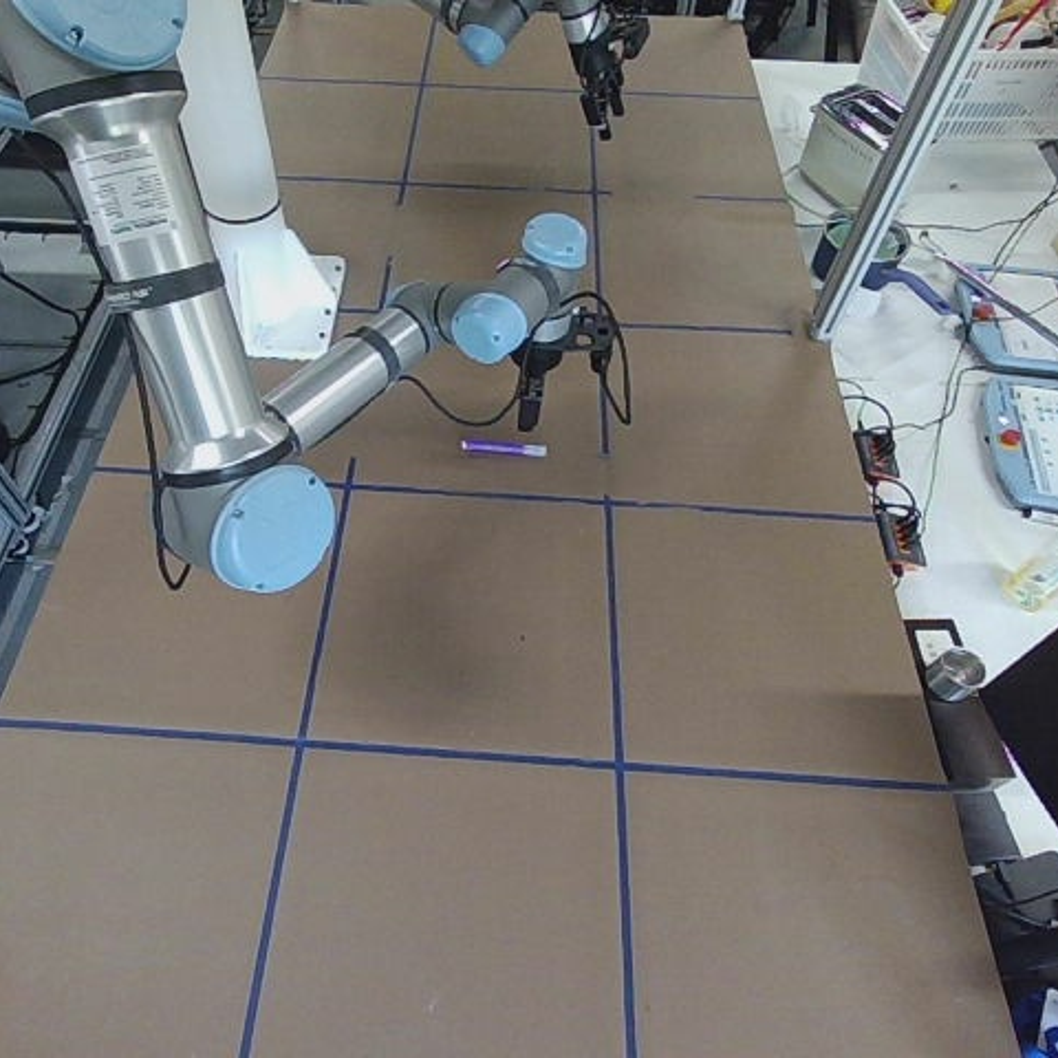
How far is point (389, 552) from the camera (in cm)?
118.7
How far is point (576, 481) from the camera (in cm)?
126.3
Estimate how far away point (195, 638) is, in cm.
110.8
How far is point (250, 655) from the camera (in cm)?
109.2
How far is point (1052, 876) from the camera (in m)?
1.020
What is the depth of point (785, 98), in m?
2.091
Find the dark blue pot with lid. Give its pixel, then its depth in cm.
(884, 270), 163.4 cm
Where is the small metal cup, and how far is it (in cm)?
(955, 675), 108.8 cm
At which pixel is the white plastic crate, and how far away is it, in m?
(1037, 67), 1.846 m
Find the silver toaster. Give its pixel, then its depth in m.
(851, 128), 1.737 m
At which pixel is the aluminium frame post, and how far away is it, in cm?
(907, 164), 115.5 cm
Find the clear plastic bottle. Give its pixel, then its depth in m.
(1028, 587), 1.223 m
